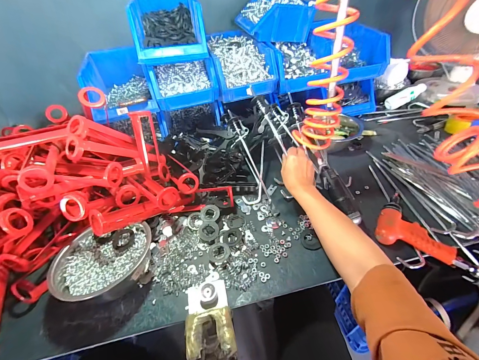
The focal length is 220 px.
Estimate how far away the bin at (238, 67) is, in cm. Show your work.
Edge pixels: (235, 30), (249, 98)
Physical size ≈ 25.7 cm
Size in pixels = √((249 − 235)² + (98 − 30)²) = 69 px
Depth = focal length × physical size ÷ size in pixels = 220 × 25.7 ÷ 69 = 81.9 cm
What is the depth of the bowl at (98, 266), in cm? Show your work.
Edge pixels: (51, 263), (149, 263)
Physical size ≈ 20.6 cm
Size in pixels = 149 − 51 = 98 px
Depth = focal length × physical size ÷ size in pixels = 220 × 20.6 ÷ 98 = 46.2 cm
